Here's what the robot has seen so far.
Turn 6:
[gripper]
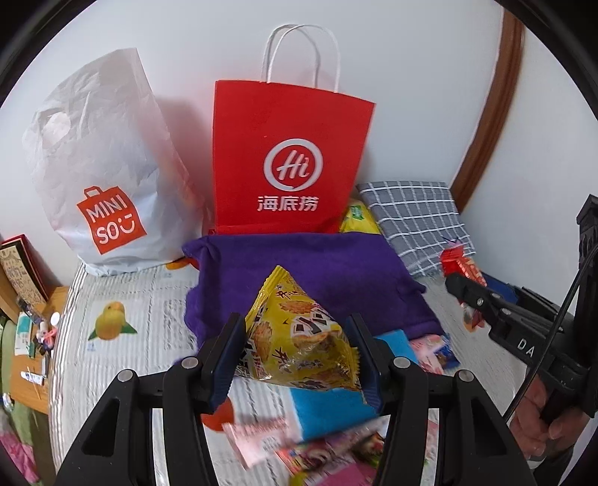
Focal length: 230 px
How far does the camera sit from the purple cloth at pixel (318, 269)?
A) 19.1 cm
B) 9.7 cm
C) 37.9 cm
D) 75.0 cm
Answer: C)
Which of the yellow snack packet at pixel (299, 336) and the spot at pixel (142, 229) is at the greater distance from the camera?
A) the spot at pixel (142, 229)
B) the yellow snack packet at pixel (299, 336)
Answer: A)
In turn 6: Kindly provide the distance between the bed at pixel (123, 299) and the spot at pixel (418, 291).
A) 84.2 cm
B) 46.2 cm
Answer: B)
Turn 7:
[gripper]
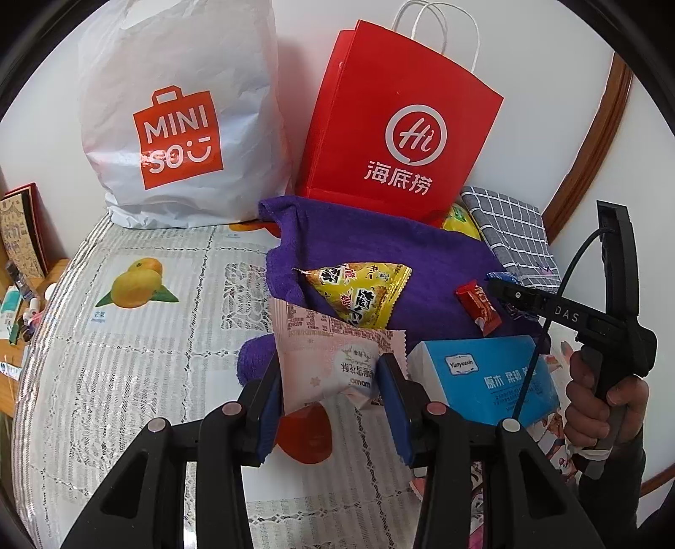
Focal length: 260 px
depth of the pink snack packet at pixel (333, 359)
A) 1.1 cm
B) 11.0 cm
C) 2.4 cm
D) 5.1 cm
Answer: B)
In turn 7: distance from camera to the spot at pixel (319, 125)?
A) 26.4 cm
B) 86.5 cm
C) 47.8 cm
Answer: A)
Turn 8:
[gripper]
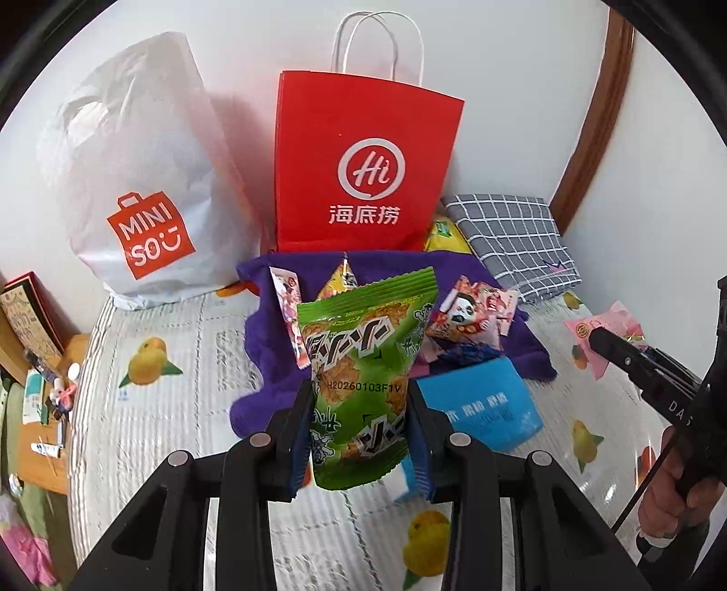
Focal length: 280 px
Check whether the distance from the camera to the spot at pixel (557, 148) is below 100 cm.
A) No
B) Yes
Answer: B)
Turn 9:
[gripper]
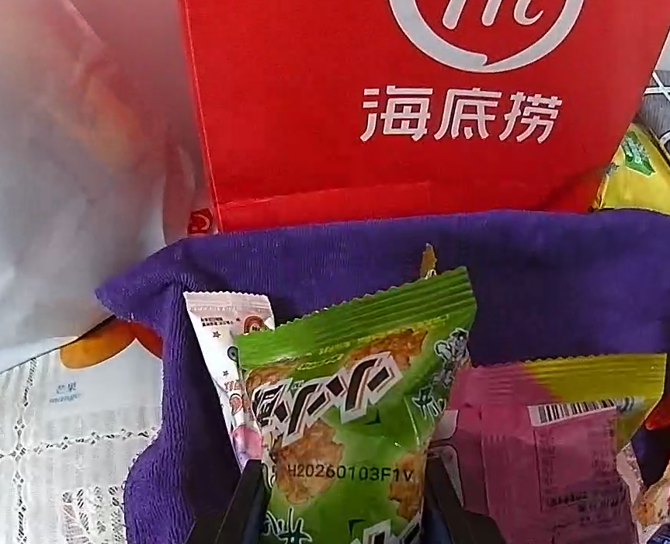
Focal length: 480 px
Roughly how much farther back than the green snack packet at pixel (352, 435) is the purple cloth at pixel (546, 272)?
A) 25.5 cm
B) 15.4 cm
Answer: B)
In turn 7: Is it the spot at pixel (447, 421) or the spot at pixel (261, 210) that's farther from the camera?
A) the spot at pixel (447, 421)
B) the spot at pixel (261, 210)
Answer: B)
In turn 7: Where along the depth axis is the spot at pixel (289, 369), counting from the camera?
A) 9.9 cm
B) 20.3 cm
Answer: A)
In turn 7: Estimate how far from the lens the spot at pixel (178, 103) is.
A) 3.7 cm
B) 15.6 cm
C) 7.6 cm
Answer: B)
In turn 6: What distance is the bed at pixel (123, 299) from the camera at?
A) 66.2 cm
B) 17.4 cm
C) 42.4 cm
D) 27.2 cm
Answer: D)
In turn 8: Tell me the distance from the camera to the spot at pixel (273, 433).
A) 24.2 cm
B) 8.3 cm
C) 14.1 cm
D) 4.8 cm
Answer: B)
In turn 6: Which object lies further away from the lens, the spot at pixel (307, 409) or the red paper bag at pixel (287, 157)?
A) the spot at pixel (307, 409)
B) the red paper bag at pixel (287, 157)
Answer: B)
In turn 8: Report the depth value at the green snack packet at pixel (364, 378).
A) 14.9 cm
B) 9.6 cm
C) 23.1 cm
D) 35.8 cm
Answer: B)
